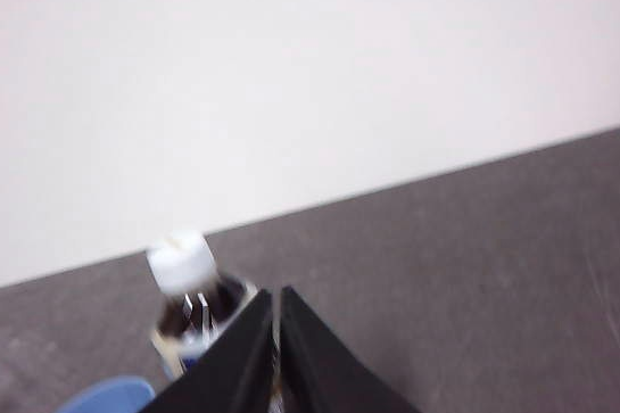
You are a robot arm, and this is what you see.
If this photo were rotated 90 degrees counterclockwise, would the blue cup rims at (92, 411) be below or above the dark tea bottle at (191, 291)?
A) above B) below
B)
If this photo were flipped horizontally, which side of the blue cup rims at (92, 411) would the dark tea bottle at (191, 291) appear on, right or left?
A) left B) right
A)
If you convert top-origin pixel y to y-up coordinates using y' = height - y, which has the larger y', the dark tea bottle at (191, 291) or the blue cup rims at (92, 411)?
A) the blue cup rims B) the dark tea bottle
B)
